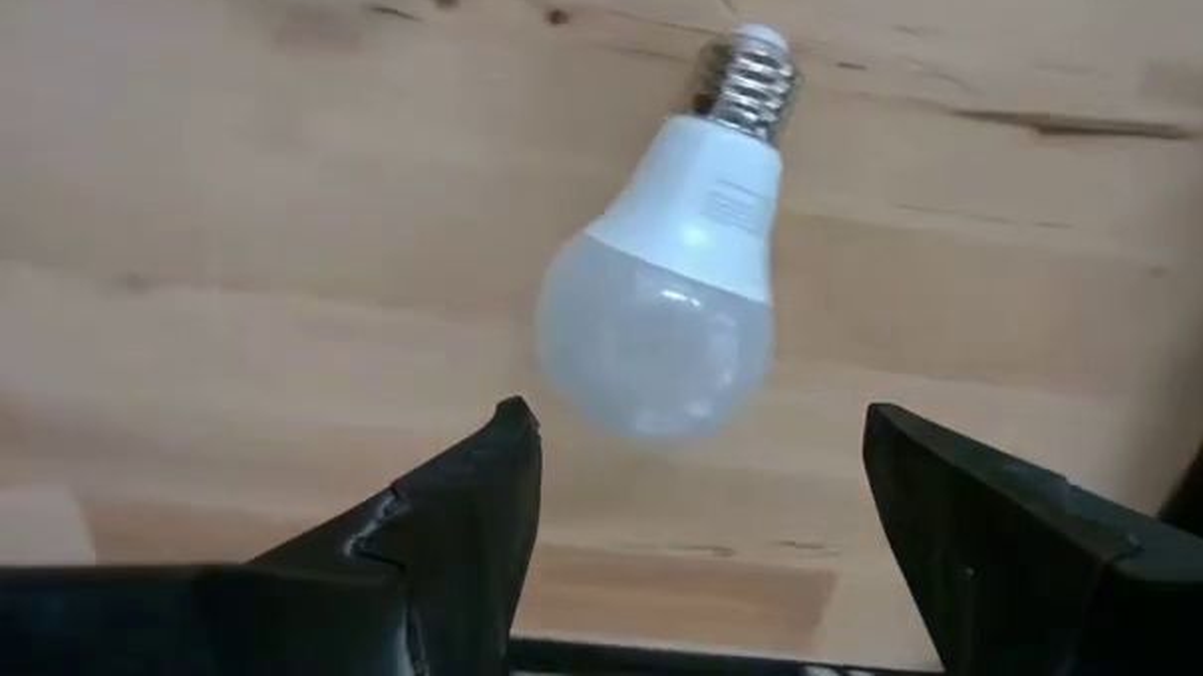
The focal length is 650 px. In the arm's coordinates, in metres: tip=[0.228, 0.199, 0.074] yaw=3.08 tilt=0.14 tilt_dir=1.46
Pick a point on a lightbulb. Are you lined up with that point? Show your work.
Lightbulb: at (657, 305)
Going straight down, the gripper lands at: (692, 321)
Gap right in the image ≈ -0.008 m
Gap up in the image ≈ 0.002 m
Image right, in the arm's axes = (cos(yaw), sin(yaw)) = (cos(3.08), sin(3.08)) = (-0.998, 0.062)
Image up, in the arm's axes = (-sin(yaw), cos(yaw)) = (-0.062, -0.998)
Move = gap right · image right + gap up · image up = -0.008 · (-0.998, 0.062) + 0.002 · (-0.062, -0.998) = (0.008, -0.002) m
Goal = tip + move = (0.228, 0.199) + (0.008, -0.002) = (0.236, 0.197) m
Distance to move = √(0.008² + (-0.002)²) = 0.008 m
Lined up (within 0.02 m)? 0.008 < 0.02, so yes
